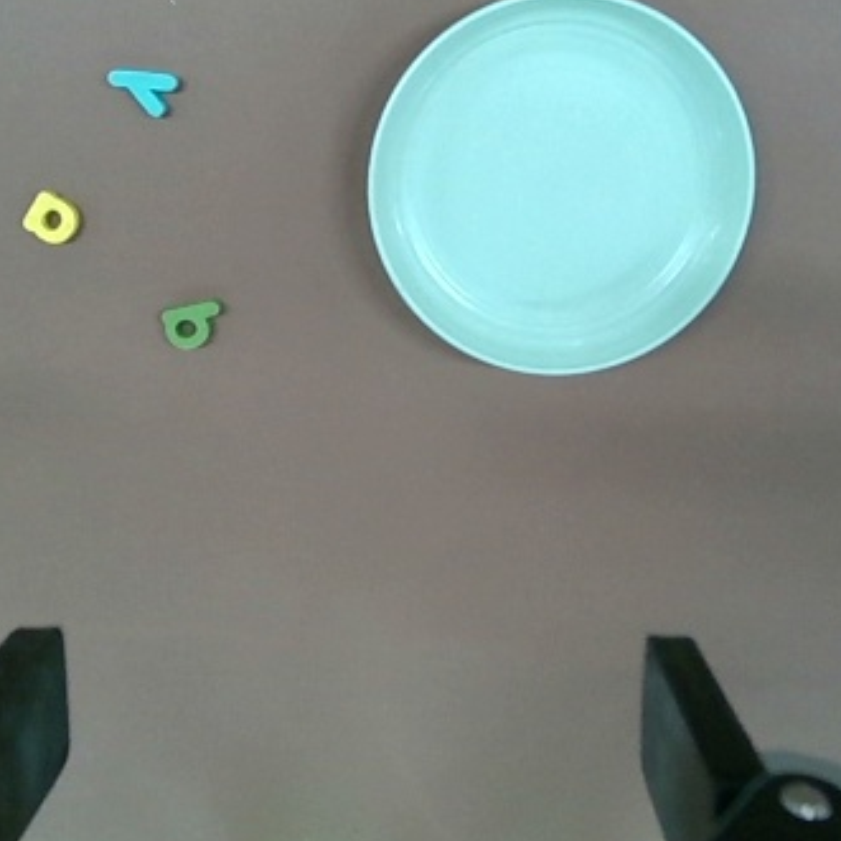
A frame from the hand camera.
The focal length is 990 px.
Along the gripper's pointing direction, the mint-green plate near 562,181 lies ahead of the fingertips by 0.37 meters.
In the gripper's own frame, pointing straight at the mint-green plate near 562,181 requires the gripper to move up.
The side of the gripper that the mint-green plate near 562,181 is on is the right.
